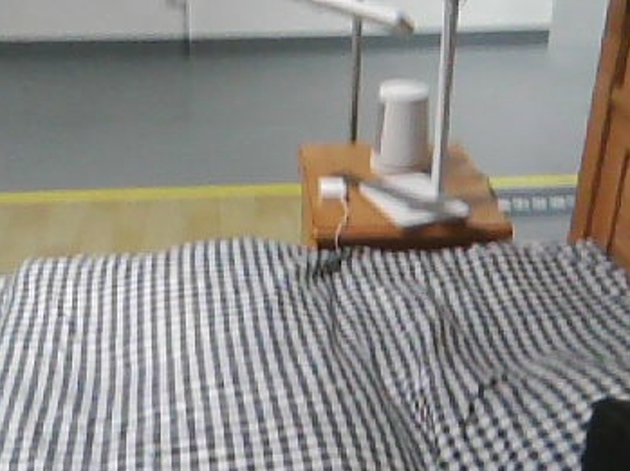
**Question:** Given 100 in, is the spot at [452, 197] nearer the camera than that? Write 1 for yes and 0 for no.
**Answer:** 1

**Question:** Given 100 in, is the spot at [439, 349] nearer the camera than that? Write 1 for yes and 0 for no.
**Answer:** 1

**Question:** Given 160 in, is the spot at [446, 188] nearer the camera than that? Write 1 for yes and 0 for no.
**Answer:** 1

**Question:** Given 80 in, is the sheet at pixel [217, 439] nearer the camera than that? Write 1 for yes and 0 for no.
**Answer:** 1

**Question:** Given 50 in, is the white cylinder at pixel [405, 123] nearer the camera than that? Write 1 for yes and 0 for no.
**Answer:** 0

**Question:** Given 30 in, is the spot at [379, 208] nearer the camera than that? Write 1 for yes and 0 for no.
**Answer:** 0

